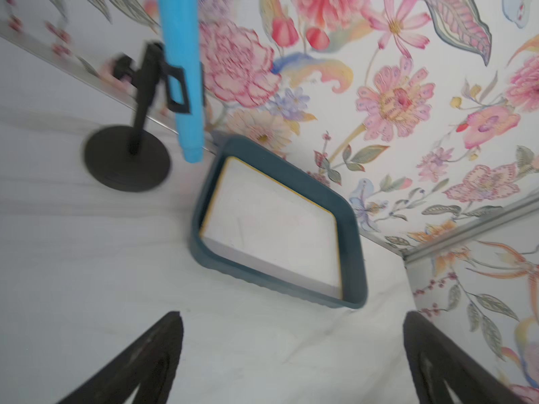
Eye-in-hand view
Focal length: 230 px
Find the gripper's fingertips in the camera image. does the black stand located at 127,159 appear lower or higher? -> In the camera image, the black stand located at 127,159 appears higher than the gripper's fingertips.
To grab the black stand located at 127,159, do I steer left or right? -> Pretty sure it's left.
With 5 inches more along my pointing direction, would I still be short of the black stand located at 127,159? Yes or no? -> Yes
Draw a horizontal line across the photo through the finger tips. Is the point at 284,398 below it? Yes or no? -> Yes.
